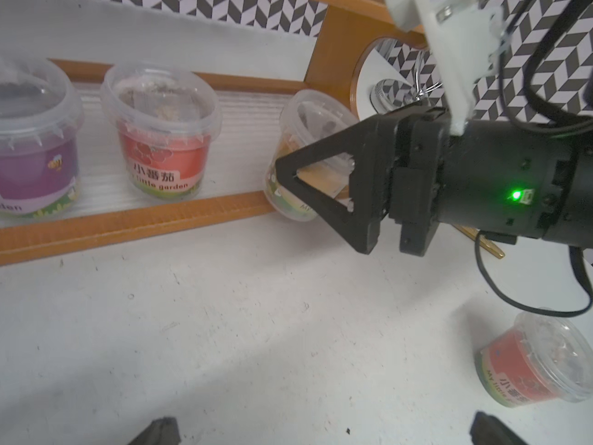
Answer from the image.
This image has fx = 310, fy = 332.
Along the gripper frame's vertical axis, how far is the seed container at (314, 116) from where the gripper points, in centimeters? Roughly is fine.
7 up
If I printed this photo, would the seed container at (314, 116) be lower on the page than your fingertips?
no
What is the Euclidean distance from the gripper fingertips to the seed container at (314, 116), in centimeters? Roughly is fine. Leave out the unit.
19
